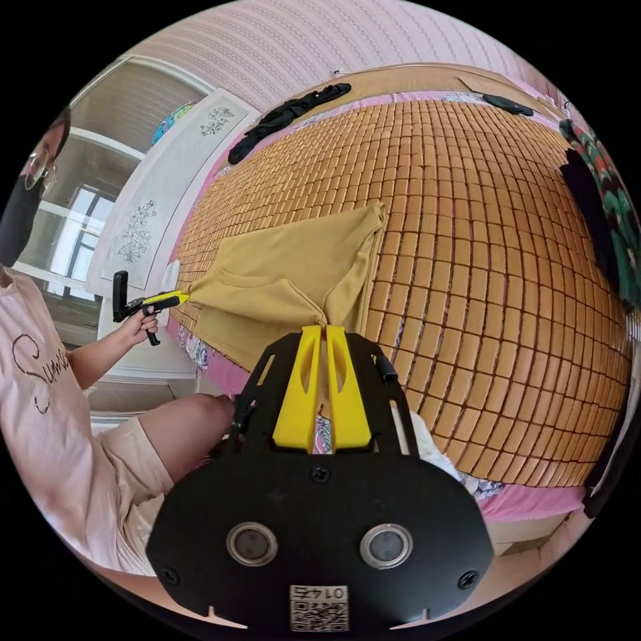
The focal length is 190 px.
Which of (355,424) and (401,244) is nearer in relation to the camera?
(355,424)

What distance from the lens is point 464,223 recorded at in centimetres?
19.2

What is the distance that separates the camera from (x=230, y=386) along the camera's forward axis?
1.257 ft

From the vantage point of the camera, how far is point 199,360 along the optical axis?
0.476m

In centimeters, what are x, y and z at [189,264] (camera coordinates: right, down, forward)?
(-57.1, -27.0, 66.4)

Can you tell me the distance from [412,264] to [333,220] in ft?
0.512

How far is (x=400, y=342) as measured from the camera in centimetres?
21.7

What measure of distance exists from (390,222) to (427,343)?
0.185 metres

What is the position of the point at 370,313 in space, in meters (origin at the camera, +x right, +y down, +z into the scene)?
(0.063, -0.018, 0.241)

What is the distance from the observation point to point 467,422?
162mm

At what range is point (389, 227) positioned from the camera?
0.247m

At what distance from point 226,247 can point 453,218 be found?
0.540 m

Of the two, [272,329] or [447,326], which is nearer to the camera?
[447,326]

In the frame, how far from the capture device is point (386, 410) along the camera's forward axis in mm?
67

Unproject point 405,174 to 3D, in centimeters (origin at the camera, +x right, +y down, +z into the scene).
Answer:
(14.5, -26.5, 24.2)

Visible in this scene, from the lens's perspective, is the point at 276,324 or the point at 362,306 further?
the point at 276,324

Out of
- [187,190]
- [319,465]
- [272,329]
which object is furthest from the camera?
[187,190]

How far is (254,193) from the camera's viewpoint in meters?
0.483

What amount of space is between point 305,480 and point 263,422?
27 mm

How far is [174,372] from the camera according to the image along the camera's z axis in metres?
1.292

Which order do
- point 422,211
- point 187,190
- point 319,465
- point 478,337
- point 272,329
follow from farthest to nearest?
point 187,190, point 272,329, point 422,211, point 478,337, point 319,465

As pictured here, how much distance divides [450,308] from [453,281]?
0.116ft

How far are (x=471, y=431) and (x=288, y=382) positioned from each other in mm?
225
